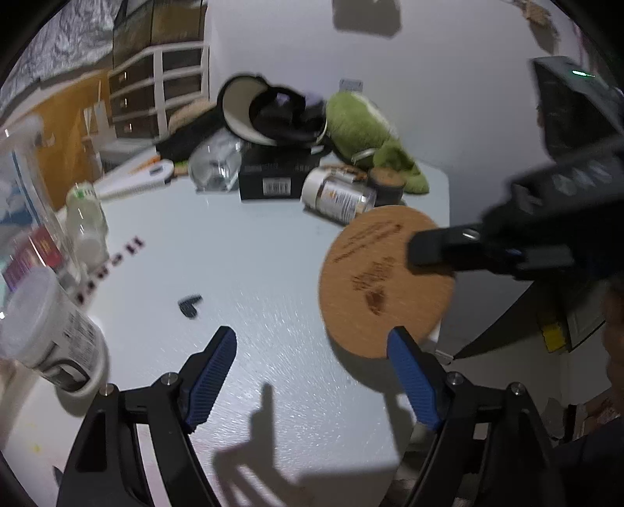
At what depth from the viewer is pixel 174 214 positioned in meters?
0.284

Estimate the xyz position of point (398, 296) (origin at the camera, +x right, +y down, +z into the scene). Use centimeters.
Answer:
(4.7, 1.5, 12.2)

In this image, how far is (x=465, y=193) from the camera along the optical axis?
1.519 ft

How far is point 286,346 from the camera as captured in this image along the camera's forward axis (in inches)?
7.15

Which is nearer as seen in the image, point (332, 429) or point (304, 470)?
point (304, 470)

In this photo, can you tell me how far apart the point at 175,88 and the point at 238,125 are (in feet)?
1.497

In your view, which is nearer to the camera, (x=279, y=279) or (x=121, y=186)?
(x=279, y=279)

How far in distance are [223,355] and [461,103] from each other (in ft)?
1.896

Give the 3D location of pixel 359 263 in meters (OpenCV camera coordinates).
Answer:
(0.031, -0.003, 0.147)

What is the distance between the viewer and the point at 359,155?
1.160 feet

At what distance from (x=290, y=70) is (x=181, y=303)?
583 millimetres

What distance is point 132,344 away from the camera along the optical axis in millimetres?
162

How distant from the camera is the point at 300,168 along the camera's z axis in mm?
291

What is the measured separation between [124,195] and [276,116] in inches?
13.58

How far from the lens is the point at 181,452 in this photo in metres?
0.042

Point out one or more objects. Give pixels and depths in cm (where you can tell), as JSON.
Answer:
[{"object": "white plastic tub", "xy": [51, 332]}, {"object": "black box", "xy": [279, 178], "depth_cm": 28.8}]

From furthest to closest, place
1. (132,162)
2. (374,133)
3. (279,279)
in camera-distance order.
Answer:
(132,162), (374,133), (279,279)

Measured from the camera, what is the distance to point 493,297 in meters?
0.603
